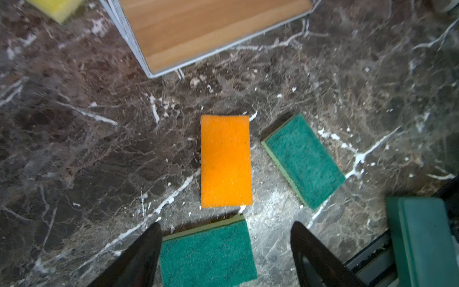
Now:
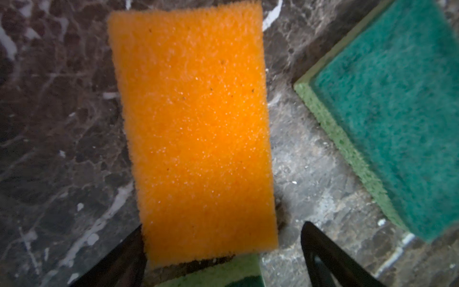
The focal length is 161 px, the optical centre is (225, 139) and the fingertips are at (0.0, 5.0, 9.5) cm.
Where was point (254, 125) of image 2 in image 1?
[245, 155]
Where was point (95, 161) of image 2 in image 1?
[179, 164]
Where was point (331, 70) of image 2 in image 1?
[271, 138]
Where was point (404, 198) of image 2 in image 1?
[302, 189]
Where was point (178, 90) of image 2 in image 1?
[220, 140]
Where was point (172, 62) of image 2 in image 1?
[219, 131]
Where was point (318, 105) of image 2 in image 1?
[269, 150]
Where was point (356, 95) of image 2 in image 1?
[281, 147]
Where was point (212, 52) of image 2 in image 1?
[232, 129]
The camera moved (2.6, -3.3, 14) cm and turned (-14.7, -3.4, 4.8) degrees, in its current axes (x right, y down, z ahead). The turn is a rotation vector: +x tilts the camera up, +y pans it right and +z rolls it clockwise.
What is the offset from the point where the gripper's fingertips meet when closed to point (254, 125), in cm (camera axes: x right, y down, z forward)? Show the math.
Match in image 1: (245, 155)
Lens distortion: small, but non-square pixels can throw off triangulation
Estimated depth ≈ 8.1 cm
Right of the camera = (x − centre x) × depth / focal length = (254 − 225) × 8.1 / 161 = 1.5 cm
Down from the camera = (y − centre y) × depth / focal length = (125 − 139) × 8.1 / 161 = -0.7 cm
From the fingertips = (right, down, depth) − fingertips = (1.5, -0.7, 8.1) − (0.0, 5.0, 9.5) = (1.5, -5.7, -1.4) cm
Between the fingers? no
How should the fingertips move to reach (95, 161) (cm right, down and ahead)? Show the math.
Match in image 1: (179, 164)
Lens distortion: small
Corrected for the turn = (179, 164) rotated by (14.7, 3.4, -4.8) degrees = (190, 126)
Disparity in x = 190 − 95 = 95 px
Pixels from centre = 190 − 225 = -35 px
Depth = (focal length × move right − pixels from centre × move ahead) / disparity = (161 × 2.6 − (-35) × 14) / 95 = (418.6 − (-490)) / 95 = 908.6 / 95 = 9.6 cm
Right of the camera = (x − centre x) × depth / focal length = (95 − 225) × 9.6 / 161 = -7.8 cm
Down from the camera = (y − centre y) × depth / focal length = (161 − 139) × 9.6 / 161 = 1.3 cm
From the fingertips = (right, down, depth) − fingertips = (-7.8, 1.3, 9.6) − (0.0, 5.0, 9.5) = (-7.8, -3.7, 0.1) cm
Between the fingers? no
